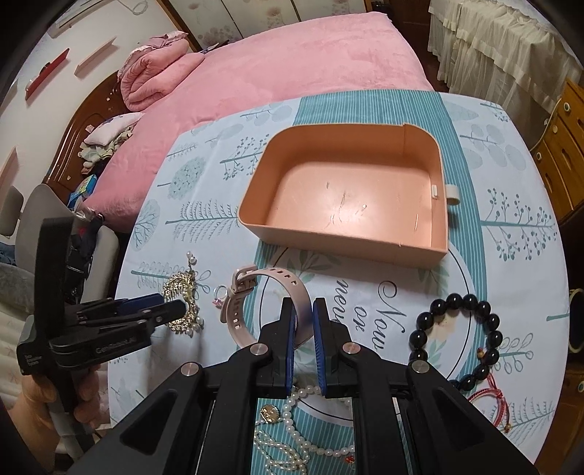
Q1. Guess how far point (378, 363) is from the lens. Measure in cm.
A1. 7.1cm.

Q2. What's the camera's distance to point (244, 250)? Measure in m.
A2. 0.239m.

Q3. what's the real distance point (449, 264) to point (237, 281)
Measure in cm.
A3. 17.9cm.

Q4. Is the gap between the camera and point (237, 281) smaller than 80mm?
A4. No.

